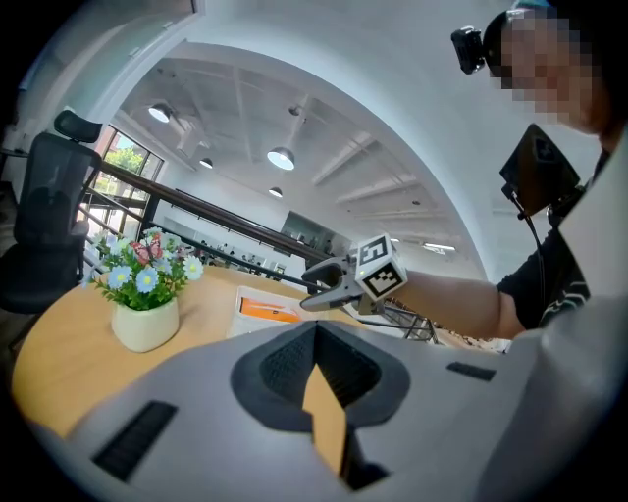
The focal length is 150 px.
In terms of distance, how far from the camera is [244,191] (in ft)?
16.749

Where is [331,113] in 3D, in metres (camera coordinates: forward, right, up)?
(2.119, 0.309, 2.468)

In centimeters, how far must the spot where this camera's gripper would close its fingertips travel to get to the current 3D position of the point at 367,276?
11.3

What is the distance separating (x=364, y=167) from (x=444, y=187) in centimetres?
284.4

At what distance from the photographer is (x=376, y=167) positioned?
3263mm

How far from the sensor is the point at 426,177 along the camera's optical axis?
1.093 m

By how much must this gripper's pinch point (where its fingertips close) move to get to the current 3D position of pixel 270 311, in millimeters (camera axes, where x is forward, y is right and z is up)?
(167, -96, -73)

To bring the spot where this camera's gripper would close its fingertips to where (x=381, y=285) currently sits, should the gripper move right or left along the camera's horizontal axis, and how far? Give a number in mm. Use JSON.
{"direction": "right", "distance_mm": 91}

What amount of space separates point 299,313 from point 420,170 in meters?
1.479

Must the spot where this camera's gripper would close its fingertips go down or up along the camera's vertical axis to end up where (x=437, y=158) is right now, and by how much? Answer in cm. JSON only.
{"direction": "up", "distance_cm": 92.5}

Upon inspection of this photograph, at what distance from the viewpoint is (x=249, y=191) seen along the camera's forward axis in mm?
5158

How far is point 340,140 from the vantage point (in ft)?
9.348

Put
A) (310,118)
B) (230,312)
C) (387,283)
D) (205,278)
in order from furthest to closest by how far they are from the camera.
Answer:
(310,118)
(205,278)
(230,312)
(387,283)

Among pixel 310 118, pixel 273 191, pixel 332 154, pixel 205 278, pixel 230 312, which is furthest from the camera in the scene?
pixel 273 191

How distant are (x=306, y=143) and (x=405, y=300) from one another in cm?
423.3

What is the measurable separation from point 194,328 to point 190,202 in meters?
0.725

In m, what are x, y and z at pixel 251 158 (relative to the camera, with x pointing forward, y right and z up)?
(4.815, -2.347, 3.405)

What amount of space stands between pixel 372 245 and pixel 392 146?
1.225 m

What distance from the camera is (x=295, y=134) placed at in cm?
300.5

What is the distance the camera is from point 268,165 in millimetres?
4989

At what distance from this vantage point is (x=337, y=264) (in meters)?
0.288

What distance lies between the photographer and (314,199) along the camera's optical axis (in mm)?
5673

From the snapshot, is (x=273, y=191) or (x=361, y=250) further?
(x=273, y=191)

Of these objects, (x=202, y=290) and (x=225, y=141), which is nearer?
(x=202, y=290)

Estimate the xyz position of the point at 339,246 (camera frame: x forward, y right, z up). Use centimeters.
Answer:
(638.9, 108.5, 9.0)

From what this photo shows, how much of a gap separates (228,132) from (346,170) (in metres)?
3.805

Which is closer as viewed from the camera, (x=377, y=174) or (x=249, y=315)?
(x=249, y=315)
